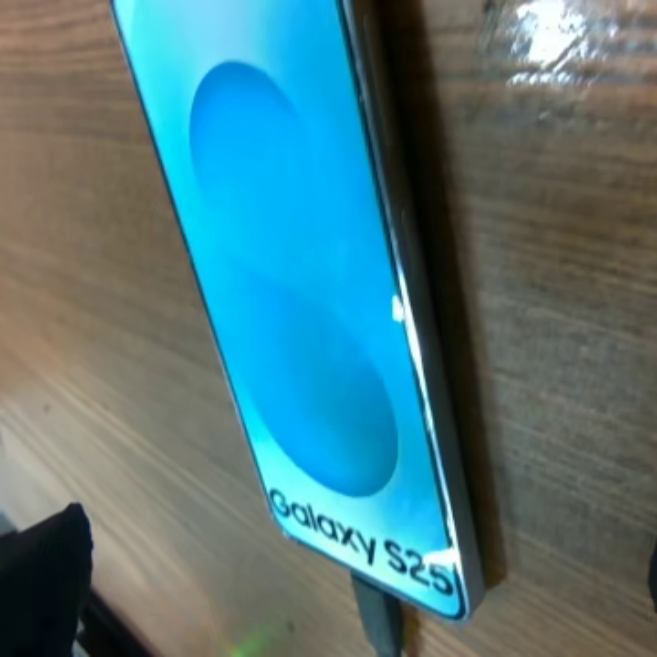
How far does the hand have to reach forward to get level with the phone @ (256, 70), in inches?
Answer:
approximately 1.5 inches
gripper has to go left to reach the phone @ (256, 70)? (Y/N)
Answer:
Y
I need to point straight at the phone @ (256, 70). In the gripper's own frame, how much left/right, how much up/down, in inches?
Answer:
left by 0.8 inches / up by 2.7 inches
